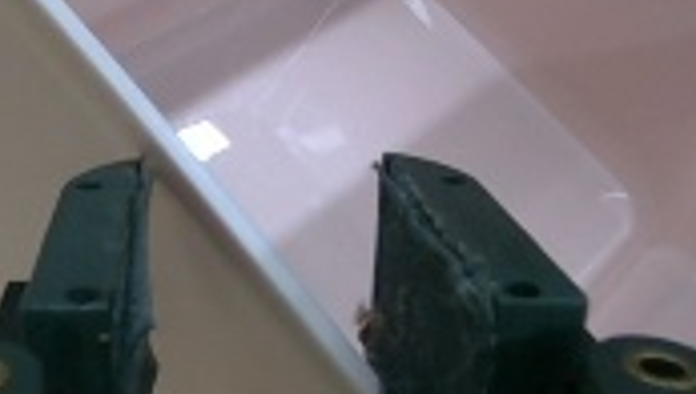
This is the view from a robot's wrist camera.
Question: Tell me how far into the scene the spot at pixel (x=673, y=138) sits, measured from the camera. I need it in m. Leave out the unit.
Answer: 0.289

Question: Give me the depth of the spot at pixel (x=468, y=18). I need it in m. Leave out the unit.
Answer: 0.316

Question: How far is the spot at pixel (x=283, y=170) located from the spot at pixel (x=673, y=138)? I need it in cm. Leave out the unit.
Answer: 12.2

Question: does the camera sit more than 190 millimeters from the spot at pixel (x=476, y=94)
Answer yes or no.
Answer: yes

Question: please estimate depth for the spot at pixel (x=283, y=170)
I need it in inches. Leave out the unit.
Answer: 10.1

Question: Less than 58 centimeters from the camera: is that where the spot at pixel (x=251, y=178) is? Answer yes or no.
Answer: yes

